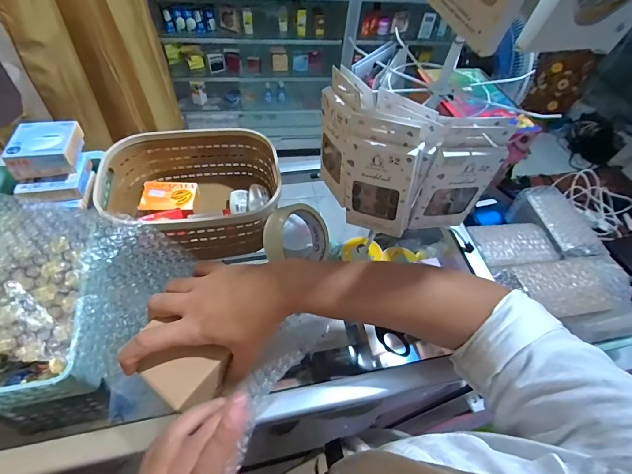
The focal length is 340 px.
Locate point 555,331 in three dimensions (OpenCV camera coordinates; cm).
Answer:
(21.8, 8.6, 31.2)

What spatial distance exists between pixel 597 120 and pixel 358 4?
1785 millimetres

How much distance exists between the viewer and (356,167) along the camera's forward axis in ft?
1.161

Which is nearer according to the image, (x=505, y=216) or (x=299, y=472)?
(x=299, y=472)

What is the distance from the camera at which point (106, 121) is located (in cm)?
106.4

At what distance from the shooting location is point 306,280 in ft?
0.994

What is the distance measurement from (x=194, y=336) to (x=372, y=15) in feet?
5.823

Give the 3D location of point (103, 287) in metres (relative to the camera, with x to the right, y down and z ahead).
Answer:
(-0.216, 0.052, 0.350)

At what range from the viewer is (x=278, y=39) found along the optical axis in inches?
64.21

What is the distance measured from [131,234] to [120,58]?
1.036 metres

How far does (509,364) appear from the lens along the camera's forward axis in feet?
0.994

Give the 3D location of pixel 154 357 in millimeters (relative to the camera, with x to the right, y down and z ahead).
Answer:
(-148, 111, 314)

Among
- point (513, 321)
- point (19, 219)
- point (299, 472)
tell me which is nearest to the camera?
point (513, 321)

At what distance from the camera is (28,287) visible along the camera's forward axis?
1.023ft

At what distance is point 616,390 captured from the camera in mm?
247

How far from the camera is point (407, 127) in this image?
31.0cm

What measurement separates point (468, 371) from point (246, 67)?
67.50 inches

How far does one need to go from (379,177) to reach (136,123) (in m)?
1.124

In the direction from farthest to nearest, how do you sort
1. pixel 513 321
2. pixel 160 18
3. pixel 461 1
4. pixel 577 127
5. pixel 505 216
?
1. pixel 577 127
2. pixel 160 18
3. pixel 505 216
4. pixel 513 321
5. pixel 461 1

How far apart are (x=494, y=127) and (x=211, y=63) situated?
1660 mm

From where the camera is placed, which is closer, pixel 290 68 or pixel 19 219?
pixel 19 219

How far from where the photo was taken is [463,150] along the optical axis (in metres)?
0.332

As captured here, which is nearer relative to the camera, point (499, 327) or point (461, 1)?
point (461, 1)
